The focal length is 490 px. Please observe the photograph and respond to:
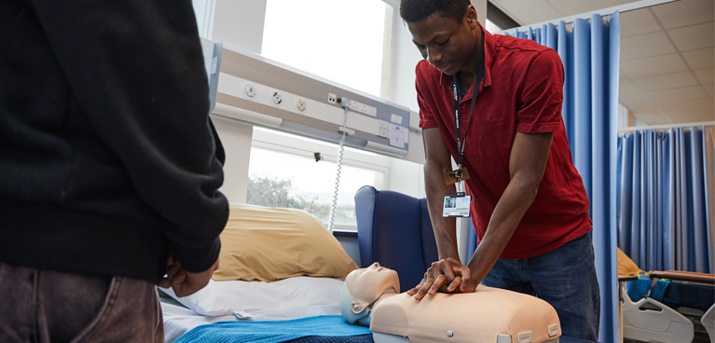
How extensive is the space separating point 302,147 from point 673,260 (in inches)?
187

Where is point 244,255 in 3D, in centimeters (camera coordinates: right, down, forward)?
(-40, 30, 173)

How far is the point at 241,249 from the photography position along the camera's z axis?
1.73 m

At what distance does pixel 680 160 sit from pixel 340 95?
4.84 m

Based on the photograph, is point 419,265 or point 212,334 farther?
point 419,265

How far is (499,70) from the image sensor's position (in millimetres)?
1459

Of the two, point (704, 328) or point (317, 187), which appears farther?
point (704, 328)

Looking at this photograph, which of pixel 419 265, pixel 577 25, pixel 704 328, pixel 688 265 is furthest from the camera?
pixel 688 265

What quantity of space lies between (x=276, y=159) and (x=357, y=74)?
945mm

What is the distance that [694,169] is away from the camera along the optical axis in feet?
17.9

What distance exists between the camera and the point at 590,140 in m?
2.78

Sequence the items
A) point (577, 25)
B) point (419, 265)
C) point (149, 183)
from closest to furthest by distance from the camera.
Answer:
point (149, 183) < point (419, 265) < point (577, 25)

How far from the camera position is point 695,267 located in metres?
5.37

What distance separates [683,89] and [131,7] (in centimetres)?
752

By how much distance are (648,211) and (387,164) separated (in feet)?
12.5

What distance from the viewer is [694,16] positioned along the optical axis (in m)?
4.55

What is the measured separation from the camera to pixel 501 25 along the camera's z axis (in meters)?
4.36

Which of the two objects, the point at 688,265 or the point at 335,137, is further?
the point at 688,265

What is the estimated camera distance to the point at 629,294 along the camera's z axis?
449 cm

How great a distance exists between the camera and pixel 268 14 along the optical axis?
109 inches

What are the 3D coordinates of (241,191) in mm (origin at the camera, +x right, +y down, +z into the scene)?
(-517, 90, 2178)

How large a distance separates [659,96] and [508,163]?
655cm

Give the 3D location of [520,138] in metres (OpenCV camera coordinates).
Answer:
(0.47, -0.09, 1.39)
